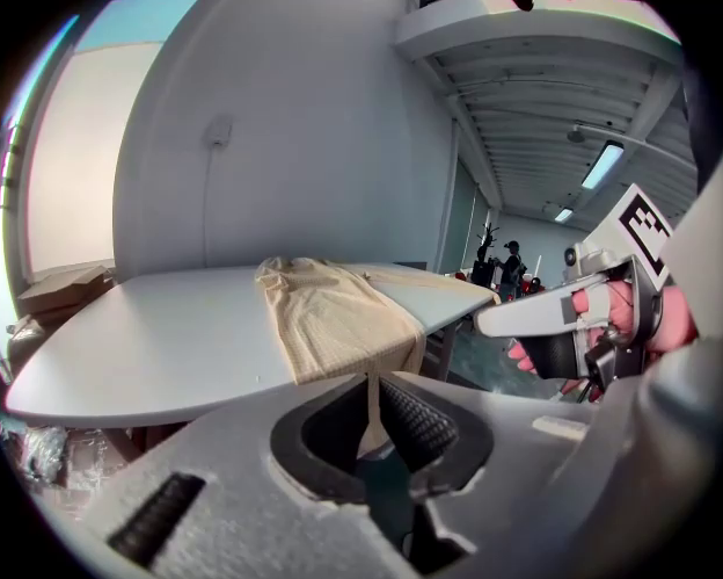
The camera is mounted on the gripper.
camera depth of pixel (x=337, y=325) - 0.26 m
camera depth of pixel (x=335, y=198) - 0.83 m
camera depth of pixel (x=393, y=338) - 0.24 m
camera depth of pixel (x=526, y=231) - 3.42 m
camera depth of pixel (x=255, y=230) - 0.63 m
